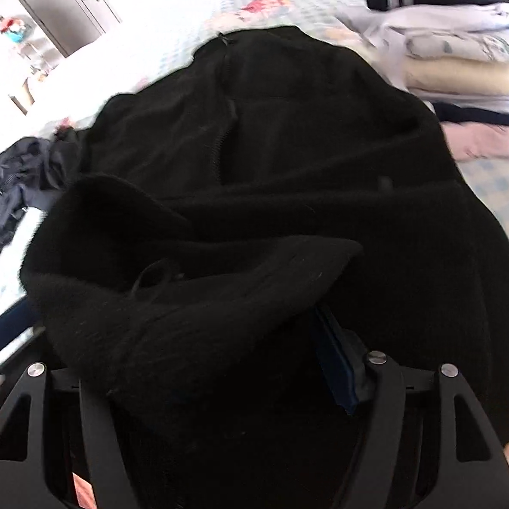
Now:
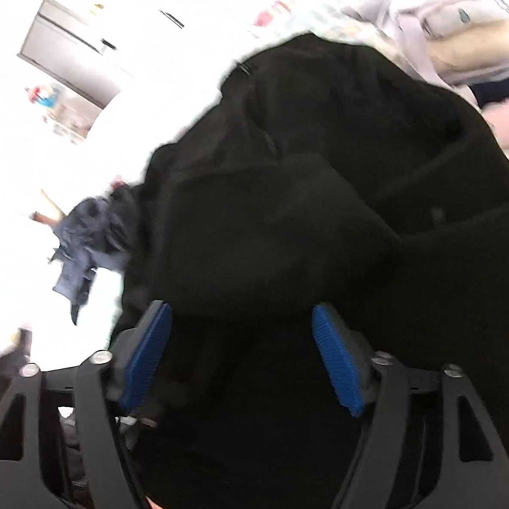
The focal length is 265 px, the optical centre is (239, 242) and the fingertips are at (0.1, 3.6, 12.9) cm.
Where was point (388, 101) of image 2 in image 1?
[356, 96]
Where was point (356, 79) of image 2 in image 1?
[330, 73]
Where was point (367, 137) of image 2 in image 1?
[325, 117]
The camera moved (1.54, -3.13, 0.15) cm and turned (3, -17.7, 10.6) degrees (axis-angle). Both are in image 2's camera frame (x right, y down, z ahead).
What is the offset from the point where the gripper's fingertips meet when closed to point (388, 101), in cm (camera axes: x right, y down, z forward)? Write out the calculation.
In image 1: (356, 96)
Lens distortion: too large to triangulate
Depth by eye ≈ 16.7 cm
Right of the camera ≈ 12.1 cm
Down from the camera ≈ -11.5 cm
Offset = (right, down, depth) - fingertips = (12.1, -11.5, 16.7) - (0.1, 3.6, 12.9) = (12.0, -15.1, 3.8) cm
Between the fingers? no
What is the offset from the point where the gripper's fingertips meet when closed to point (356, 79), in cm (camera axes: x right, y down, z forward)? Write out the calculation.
In image 1: (330, 73)
Lens distortion: too large to triangulate
Depth by eye ≈ 19.5 cm
Right of the camera ≈ 10.9 cm
Down from the camera ≈ -15.3 cm
Offset = (right, down, depth) - fingertips = (10.9, -15.3, 19.5) - (0.1, 3.6, 12.9) = (10.8, -18.9, 6.6) cm
Between the fingers? no
